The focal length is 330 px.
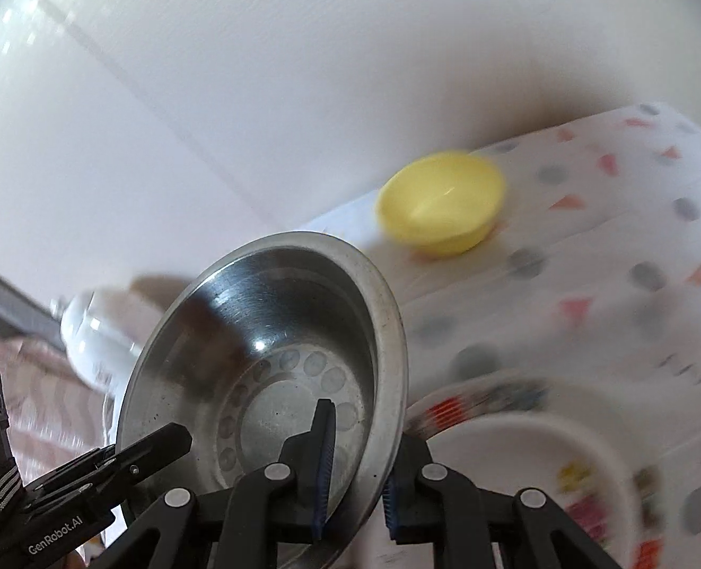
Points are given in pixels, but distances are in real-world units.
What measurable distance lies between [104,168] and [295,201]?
24.1cm

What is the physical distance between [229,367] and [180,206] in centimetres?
27.5

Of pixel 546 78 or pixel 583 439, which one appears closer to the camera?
pixel 583 439

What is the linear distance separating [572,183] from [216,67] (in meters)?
0.346

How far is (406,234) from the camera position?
0.254 m

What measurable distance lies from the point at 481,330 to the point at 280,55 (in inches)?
11.55

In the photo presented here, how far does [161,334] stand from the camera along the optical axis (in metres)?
0.165

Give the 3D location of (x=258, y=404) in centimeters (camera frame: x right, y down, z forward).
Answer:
(-4.8, 6.1, 15.6)

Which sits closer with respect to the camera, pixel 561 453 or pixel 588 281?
pixel 561 453

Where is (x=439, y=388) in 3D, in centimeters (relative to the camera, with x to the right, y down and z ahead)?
(6.1, 7.0, 20.9)

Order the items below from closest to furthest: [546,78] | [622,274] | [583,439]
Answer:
[583,439] → [622,274] → [546,78]

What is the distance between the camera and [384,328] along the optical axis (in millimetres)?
102

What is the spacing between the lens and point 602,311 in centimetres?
17.9

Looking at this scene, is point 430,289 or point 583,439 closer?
point 583,439

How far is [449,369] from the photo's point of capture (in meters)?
0.215

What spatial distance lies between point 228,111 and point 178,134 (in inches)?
2.35

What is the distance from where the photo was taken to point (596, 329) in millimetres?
175

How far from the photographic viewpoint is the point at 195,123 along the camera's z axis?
283mm

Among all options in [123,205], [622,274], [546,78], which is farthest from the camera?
[123,205]

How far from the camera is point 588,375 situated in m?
0.161

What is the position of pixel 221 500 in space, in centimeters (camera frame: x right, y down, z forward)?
(-3.3, 5.3, 6.4)

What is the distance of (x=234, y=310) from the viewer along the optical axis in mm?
165

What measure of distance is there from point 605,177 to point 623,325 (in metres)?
0.157
